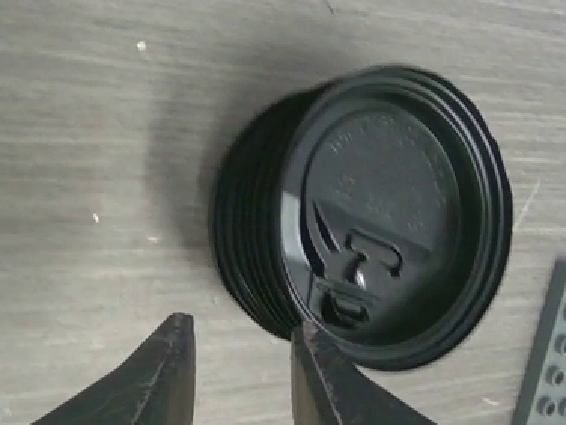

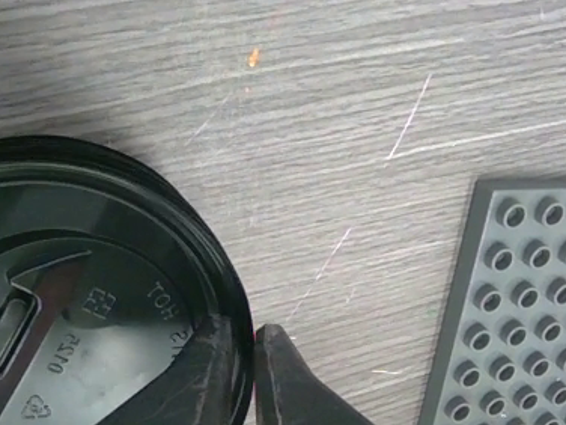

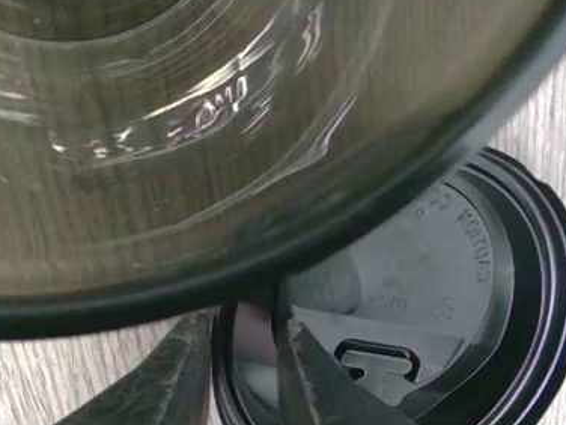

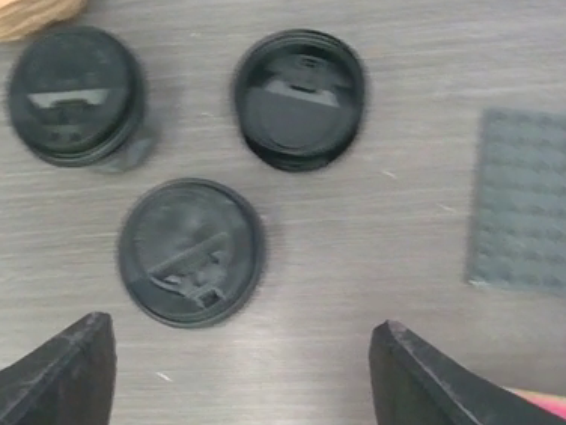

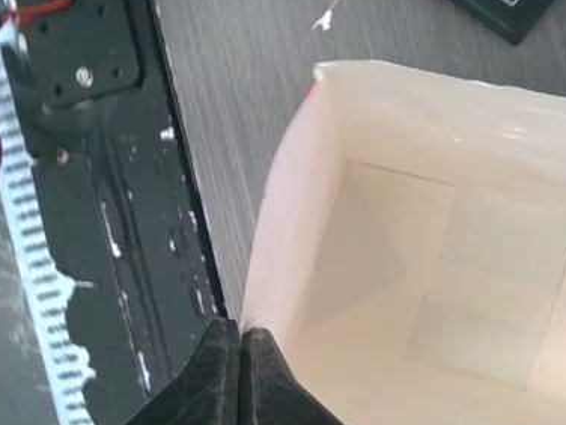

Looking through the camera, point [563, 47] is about 37.9 centimetres away.
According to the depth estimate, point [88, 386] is 42.5 centimetres from the camera.
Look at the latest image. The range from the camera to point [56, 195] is 42.2 centimetres.
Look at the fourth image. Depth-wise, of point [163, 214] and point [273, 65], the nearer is point [163, 214].
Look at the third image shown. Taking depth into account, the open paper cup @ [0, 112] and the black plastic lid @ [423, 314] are 10.9 centimetres apart.
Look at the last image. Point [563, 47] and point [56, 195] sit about 32.0 centimetres from each other.
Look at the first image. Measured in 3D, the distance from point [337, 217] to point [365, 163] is 1.9 centimetres.
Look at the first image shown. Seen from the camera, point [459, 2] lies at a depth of 27.2 centimetres.
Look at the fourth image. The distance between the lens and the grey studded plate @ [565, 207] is 46.1 centimetres.
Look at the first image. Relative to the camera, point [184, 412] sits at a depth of 12.1 centimetres.
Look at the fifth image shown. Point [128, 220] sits 42.0 centimetres from the camera.
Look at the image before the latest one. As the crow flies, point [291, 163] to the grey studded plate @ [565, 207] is 19.3 centimetres.
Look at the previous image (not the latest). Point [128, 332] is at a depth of 47.3 centimetres.
